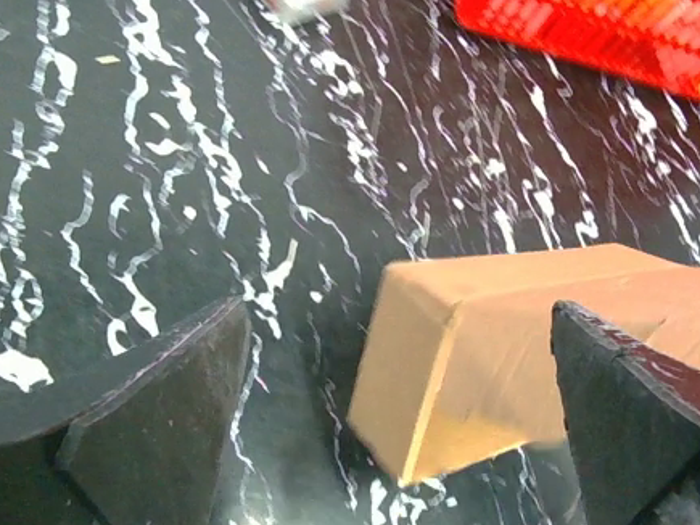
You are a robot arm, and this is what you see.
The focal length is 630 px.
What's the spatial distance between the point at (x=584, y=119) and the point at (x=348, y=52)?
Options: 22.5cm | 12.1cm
22.5cm

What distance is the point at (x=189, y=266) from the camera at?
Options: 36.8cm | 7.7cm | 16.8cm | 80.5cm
36.8cm

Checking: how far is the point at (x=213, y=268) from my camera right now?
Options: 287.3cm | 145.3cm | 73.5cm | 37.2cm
37.2cm

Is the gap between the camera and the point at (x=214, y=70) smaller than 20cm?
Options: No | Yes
No

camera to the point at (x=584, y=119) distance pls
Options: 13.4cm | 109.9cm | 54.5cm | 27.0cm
54.5cm

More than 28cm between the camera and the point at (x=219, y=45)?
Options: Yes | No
Yes

